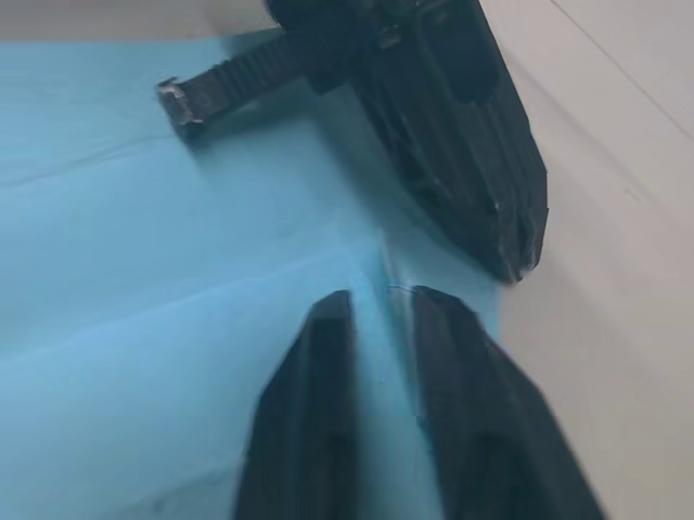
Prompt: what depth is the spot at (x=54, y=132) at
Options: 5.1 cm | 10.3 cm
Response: 10.3 cm

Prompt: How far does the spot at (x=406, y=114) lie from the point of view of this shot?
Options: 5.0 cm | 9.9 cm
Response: 9.9 cm

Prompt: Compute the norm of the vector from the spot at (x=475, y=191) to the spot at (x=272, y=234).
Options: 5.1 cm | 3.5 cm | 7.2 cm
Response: 5.1 cm

